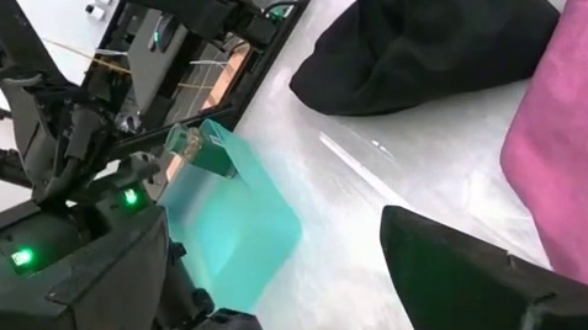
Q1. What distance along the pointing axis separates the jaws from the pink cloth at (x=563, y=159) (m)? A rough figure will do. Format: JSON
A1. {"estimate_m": 0.11}

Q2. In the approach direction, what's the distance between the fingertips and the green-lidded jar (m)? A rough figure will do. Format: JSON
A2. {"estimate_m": 0.41}

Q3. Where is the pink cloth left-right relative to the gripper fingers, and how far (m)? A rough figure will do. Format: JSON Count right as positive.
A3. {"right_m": 0.17}

